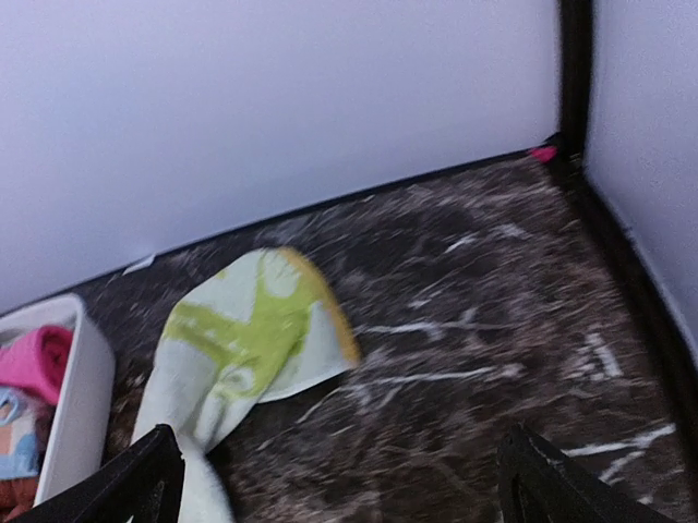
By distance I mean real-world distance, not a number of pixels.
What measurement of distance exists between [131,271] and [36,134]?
22.6 centimetres

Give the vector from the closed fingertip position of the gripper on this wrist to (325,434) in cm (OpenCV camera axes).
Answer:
(-1.0, 7.3, 15.8)

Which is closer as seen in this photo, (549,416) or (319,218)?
(549,416)

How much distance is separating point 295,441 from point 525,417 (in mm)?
164

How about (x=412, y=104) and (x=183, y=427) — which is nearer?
(x=183, y=427)

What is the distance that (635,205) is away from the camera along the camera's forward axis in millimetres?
284

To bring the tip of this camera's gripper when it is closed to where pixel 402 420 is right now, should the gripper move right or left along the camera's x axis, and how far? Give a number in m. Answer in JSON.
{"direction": "right", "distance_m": 0.044}

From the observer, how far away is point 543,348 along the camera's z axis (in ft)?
0.771

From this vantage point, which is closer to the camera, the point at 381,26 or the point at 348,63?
the point at 381,26

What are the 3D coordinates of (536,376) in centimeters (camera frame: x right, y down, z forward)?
(13.6, 7.9, 22.5)

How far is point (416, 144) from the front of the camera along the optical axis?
0.384m

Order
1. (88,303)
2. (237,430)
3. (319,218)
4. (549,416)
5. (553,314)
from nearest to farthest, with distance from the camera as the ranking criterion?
(549,416) < (553,314) < (237,430) < (319,218) < (88,303)

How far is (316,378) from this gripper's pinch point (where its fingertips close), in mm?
173

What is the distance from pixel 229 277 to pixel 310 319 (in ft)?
0.338

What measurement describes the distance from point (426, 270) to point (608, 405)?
0.595 ft

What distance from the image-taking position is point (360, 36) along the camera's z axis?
0.955ft

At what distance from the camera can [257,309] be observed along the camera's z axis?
13.13 inches

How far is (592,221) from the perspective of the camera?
28.9 centimetres

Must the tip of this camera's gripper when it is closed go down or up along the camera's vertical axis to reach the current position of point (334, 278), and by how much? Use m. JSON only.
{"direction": "up", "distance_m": 0.037}

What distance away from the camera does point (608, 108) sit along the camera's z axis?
0.282 metres

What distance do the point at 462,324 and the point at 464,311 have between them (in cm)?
1.1

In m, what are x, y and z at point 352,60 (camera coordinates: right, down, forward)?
(0.013, -0.185, 0.309)

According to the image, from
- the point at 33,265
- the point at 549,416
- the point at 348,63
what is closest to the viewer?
the point at 549,416

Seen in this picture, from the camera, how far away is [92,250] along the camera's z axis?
0.474 meters

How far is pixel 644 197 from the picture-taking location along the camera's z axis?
0.266 meters

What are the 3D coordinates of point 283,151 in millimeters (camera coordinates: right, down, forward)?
(-60, -117, 384)

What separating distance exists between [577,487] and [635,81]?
330 millimetres
